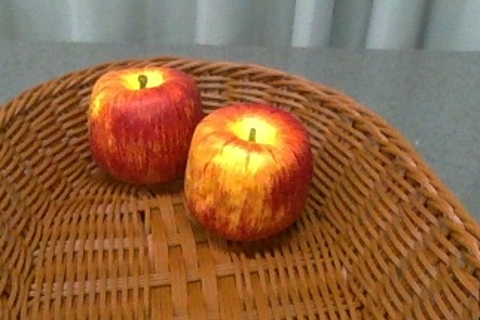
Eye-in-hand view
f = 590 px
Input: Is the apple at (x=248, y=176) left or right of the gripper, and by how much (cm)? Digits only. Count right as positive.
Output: 2.9
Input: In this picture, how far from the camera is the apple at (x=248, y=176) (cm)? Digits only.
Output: 28.5
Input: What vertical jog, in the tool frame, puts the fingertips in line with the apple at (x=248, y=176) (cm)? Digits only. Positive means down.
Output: 8.7
